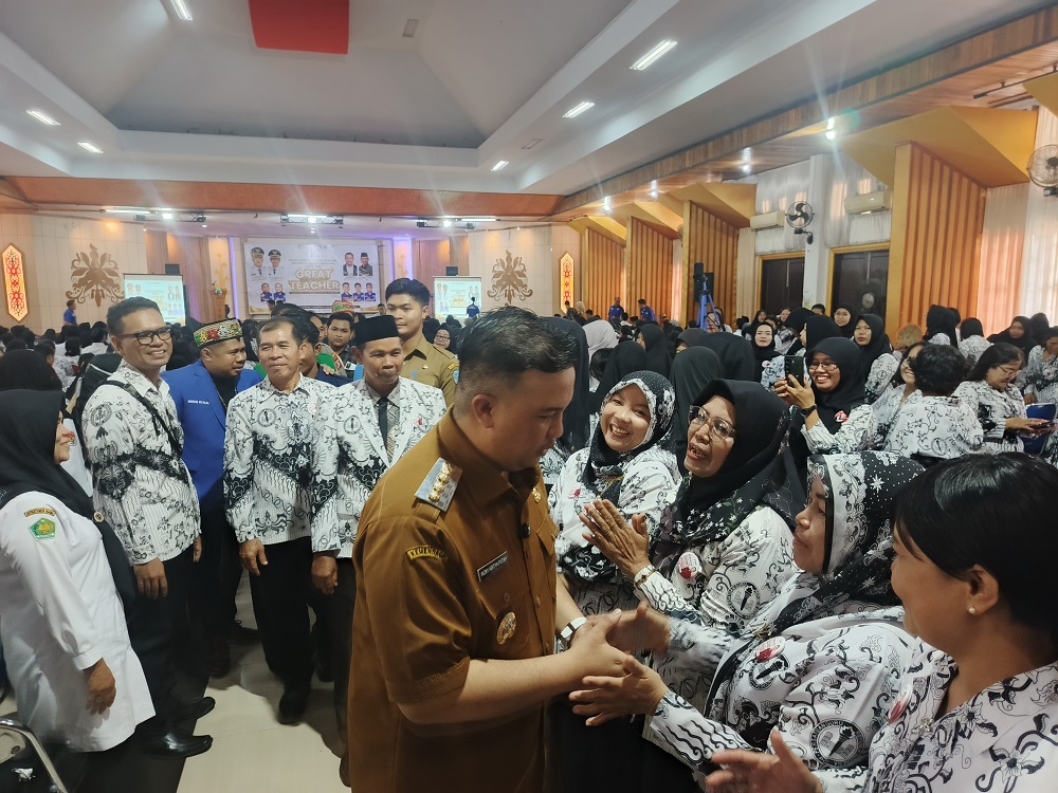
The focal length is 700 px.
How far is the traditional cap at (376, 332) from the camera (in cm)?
254.2
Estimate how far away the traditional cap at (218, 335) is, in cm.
298.0
